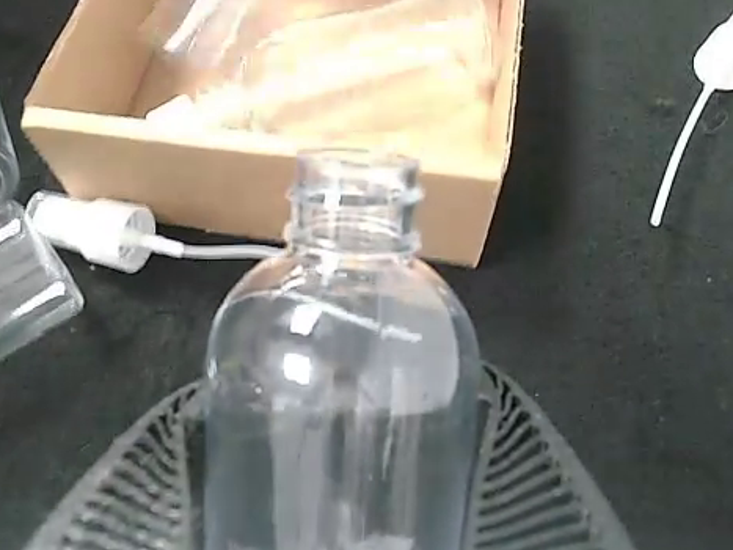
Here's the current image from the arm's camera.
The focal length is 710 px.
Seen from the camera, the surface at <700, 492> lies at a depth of 21.7 cm.
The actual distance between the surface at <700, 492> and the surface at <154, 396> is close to 17.2 cm.
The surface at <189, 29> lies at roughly 30.5 cm from the camera.
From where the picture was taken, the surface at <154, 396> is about 23.0 cm away.
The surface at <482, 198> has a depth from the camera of 21.9 cm.
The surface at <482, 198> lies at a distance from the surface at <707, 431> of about 10.2 cm.
